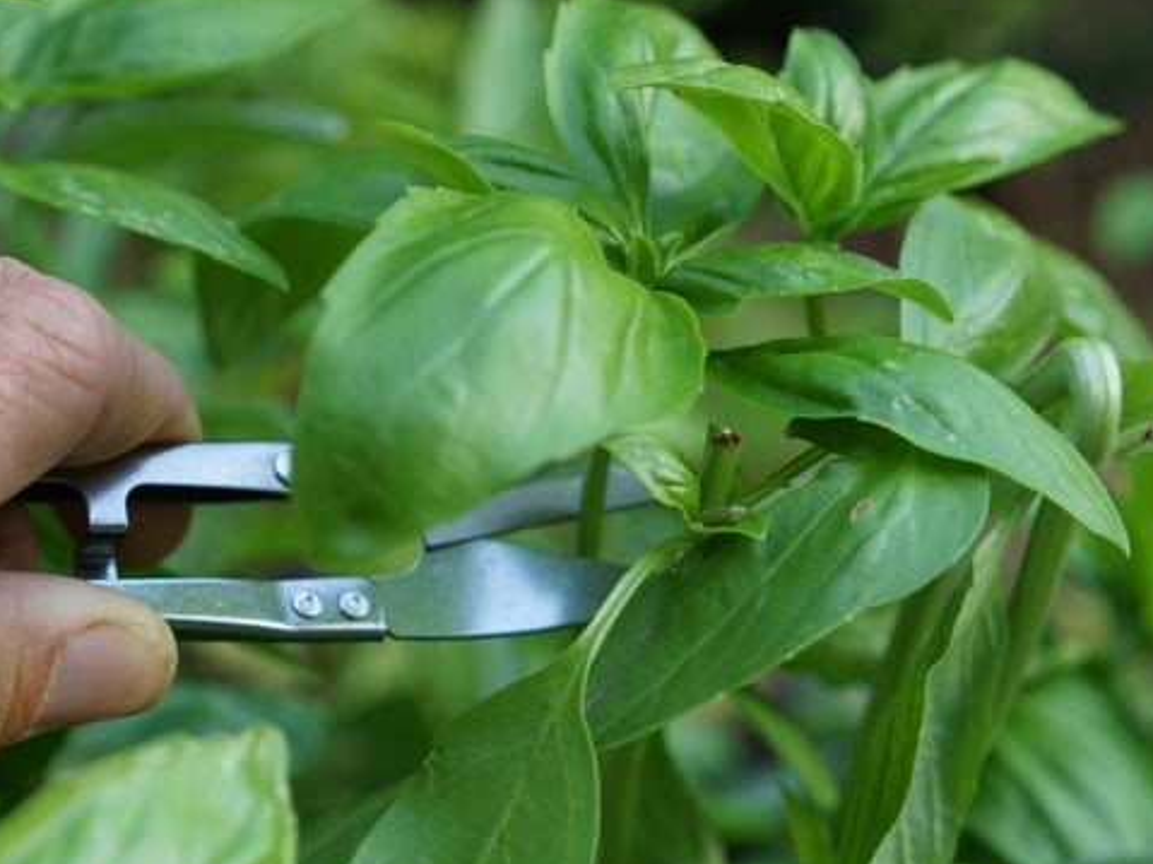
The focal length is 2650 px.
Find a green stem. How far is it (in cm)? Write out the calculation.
Pixel: (1033, 598)
Endpoints: (997, 723), (1057, 506)
Span in the image = sqrt((1057 - 997)^2 + (723 - 506)^2) = 225 px
Real span ≈ 3.4 cm
Distance = focal length * real span / span in the image = 2650 * 3.4 / 225 = 40.0 cm
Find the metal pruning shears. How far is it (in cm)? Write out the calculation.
Pixel: (347, 602)
Endpoints: (25, 496), (617, 578)
Span in the image = sqrt((617 - 25)^2 + (578 - 496)^2) = 598 px
Real span ≈ 9.4 cm
Distance = focal length * real span / span in the image = 2650 * 9.4 / 598 = 41.7 cm
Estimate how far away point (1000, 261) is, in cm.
41.2
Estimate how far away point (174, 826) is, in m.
0.307
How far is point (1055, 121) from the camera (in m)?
0.430
